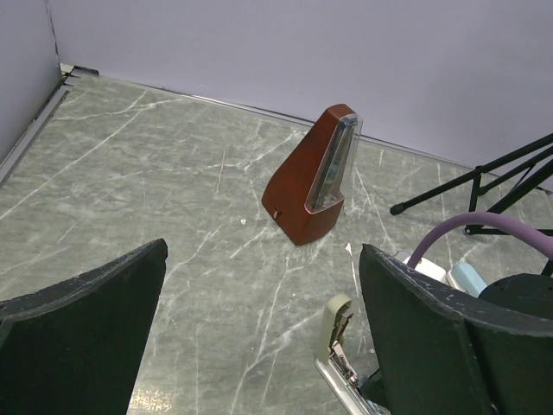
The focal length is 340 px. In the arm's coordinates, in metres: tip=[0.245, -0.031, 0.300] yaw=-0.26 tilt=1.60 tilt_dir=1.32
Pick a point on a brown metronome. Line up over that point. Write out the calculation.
Brown metronome: at (302, 198)
Where the gripper would land: (187, 396)
Offset right in the picture: about 0.109 m
Offset up in the picture: about 0.243 m
Picture right, in the arm's axes = (cos(yaw), sin(yaw)) = (cos(-0.26), sin(-0.26)) = (0.966, -0.257)
Picture up, in the arm's axes = (-sin(yaw), cos(yaw)) = (0.257, 0.966)
Move = offset right * picture right + offset up * picture up = 0.109 * (0.966, -0.257) + 0.243 * (0.257, 0.966) = (0.168, 0.207) m
Target = tip + move = (0.245, -0.031) + (0.168, 0.207) = (0.413, 0.176) m
Length of the move = sqrt(0.168^2 + 0.207^2) = 0.267 m
Lined up already (within 0.02 m)? 0.267 >= 0.02, so no
